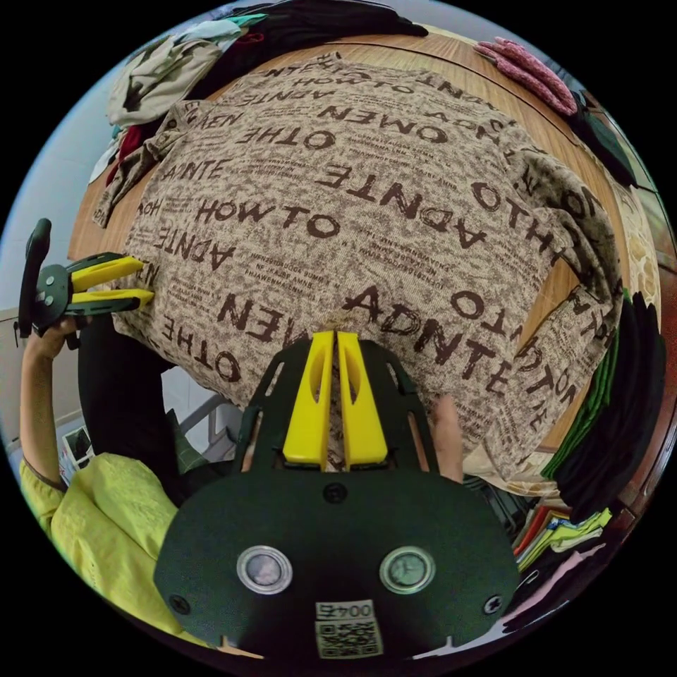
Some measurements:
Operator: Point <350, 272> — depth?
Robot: Around 17.9cm
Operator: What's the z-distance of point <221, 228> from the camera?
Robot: Around 18.8cm
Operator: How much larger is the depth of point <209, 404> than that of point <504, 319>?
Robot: Around 47.9cm
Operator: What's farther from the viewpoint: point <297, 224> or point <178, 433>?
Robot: Point <178, 433>
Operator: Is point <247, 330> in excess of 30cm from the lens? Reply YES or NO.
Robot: NO
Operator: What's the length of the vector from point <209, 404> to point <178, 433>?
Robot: Around 22.7cm
